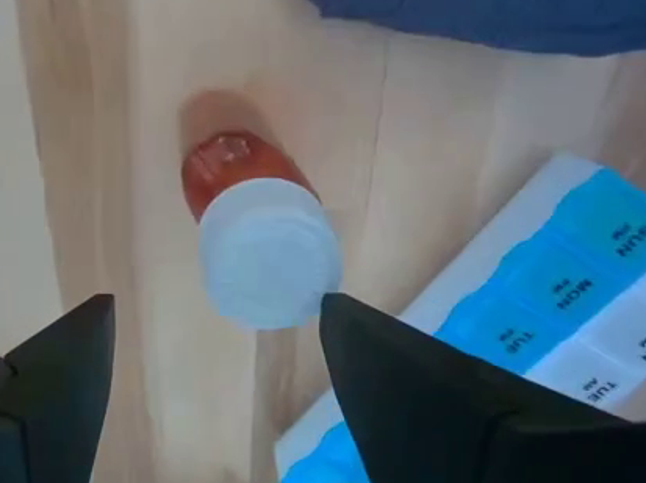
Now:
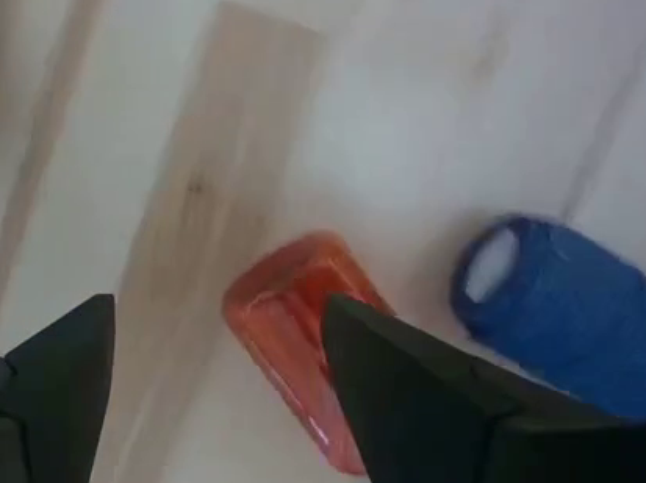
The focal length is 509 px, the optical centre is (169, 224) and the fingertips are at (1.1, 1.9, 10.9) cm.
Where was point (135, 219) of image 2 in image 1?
[14, 24]
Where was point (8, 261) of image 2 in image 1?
out of view
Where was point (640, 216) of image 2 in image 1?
out of view
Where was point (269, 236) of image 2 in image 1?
out of view
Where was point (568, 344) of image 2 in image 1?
out of view
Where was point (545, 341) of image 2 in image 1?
out of view
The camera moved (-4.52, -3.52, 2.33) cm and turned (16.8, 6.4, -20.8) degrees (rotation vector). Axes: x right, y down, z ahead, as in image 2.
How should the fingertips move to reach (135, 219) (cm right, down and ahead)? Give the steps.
Same point in image 1: (14, 24)
Lens distortion: small
Corrected for the turn = (14, 24) rotated by (-16.8, -6.4, 20.8) degrees = (18, 127)
Shift in x = 18 - 135 = -117 px
Pixels from centre = 18 - 169 = -151 px
Depth = (focal length * move right - pixels from centre * move ahead) / shift = (509 * (-4.52) - (-151) * 2.33) / (-117) = (-2300.68 - (-351.83)) / (-117) = -1948.85 / (-117) = 16.7 cm
Right of the camera = (x - centre x) * depth / focal length = (135 - 169) * 16.7 / 509 = -1.1 cm
Down from the camera = (y - centre y) * depth / focal length = (219 - 224) * 16.7 / 509 = -0.2 cm
From the fingertips = (right, down, depth) - fingertips = (-1.1, -0.2, 16.7) - (1.1, 1.9, 10.9) = (-2.2, -2.1, 5.8) cm
Between the fingers? no
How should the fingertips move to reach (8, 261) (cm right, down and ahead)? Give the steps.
Same point in image 1: out of view, so can't triangulate
Depth by eye: about 16.8 cm
Right of the camera = (x - centre x) * depth / focal length = (8 - 169) * 16.8 / 509 = -5.3 cm
Down from the camera = (y - centre y) * depth / focal length = (261 - 224) * 16.8 / 509 = 1.2 cm
From the fingertips = (right, down, depth) - fingertips = (-5.3, 1.2, 16.8) - (1.1, 1.9, 10.9) = (-6.4, -0.7, 5.9) cm
Between the fingers? no
